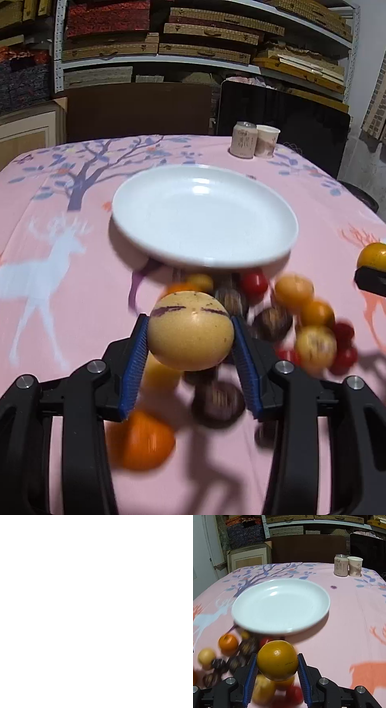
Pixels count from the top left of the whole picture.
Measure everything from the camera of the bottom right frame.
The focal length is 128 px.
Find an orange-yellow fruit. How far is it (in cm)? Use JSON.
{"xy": [277, 659], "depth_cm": 10.1}
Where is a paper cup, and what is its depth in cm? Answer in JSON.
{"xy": [354, 566], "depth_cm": 43.1}
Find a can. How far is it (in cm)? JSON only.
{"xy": [340, 565], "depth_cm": 44.8}
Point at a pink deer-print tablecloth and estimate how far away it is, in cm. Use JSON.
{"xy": [380, 628], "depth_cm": 23.4}
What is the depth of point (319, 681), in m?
0.073
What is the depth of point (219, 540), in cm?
131.4
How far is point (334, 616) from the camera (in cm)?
29.6
